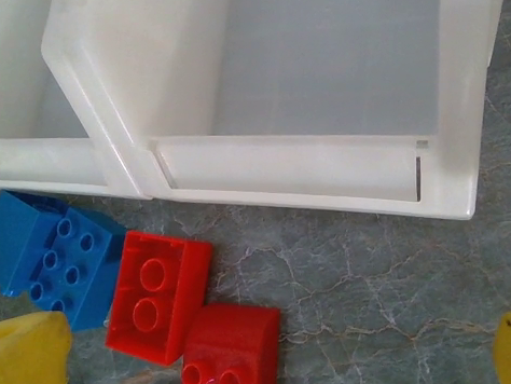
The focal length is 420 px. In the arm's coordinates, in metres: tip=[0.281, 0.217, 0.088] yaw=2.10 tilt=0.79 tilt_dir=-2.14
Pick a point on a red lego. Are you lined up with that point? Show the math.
Red lego: at (163, 272)
Spot straight below the gripper: (362, 309)
Gap right in the picture ≈ -0.077 m
Gap up in the picture ≈ 0.014 m
Picture right, in the arm's axes = (cos(yaw), sin(yaw)) = (cos(2.10), sin(2.10)) = (-0.505, 0.863)
Picture up, in the arm's axes = (-sin(yaw), cos(yaw)) = (-0.863, -0.505)
Move = gap right × picture right + gap up × picture up = -0.077 × (-0.505, 0.863) + 0.014 × (-0.863, -0.505) = (0.027, -0.074) m
New position = tip + move = (0.281, 0.217) + (0.027, -0.074) = (0.308, 0.143) m
Length of the move = √(0.027² + (-0.074)²) = 0.079 m
Lined up (within 0.02 m)? 0.079 ≥ 0.02, so no
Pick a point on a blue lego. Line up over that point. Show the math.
Blue lego: at (19, 232)
Spot straight below the gripper: (362, 309)
Gap right in the picture ≈ -0.149 m
Gap up in the picture ≈ 0.031 m
Picture right, in the arm's axes = (cos(yaw), sin(yaw)) = (cos(2.10), sin(2.10)) = (-0.505, 0.863)
Picture up, in the arm's axes = (-sin(yaw), cos(yaw)) = (-0.863, -0.505)
Move = gap right × picture right + gap up × picture up = -0.149 × (-0.505, 0.863) + 0.031 × (-0.863, -0.505) = (0.048, -0.144) m
New position = tip + move = (0.281, 0.217) + (0.048, -0.144) = (0.329, 0.073) m
Length of the move = √(0.048² + (-0.144)²) = 0.152 m
Lined up already (within 0.02 m)? 0.152 ≥ 0.02, so no
